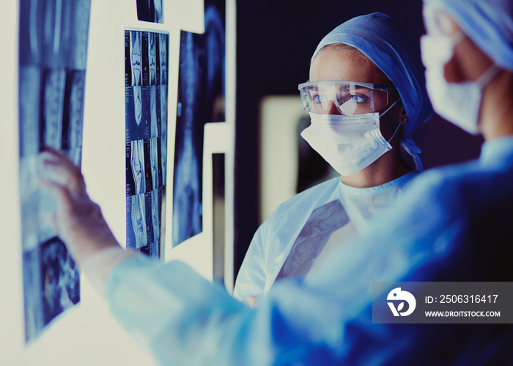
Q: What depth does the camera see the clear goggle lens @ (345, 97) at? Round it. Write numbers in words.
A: One hundred twenty-eight centimetres
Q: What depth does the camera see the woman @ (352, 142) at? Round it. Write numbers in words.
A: One hundred thirty centimetres
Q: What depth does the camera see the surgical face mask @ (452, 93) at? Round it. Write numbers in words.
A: Eighty-nine centimetres
